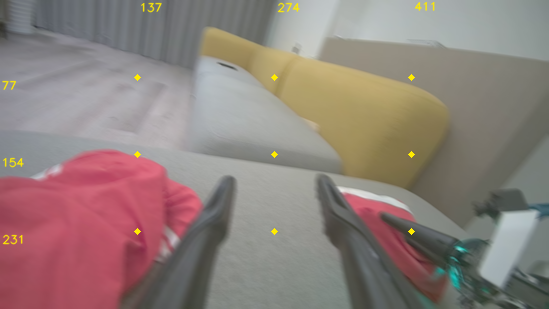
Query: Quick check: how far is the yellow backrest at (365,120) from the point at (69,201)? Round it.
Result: Approx. 34 inches.
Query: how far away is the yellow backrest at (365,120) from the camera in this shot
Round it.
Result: Approx. 32 inches.
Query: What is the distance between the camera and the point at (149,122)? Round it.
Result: Approx. 49 inches.
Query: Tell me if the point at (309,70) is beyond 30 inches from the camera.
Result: Yes.
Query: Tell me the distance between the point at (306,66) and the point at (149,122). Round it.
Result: Approx. 41 inches.
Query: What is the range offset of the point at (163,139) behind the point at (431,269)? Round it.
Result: Approx. 35 inches.
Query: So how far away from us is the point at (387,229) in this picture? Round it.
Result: Approx. 11 inches.
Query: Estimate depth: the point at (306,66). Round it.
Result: Approx. 54 inches.
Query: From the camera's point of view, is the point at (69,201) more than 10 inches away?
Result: No.
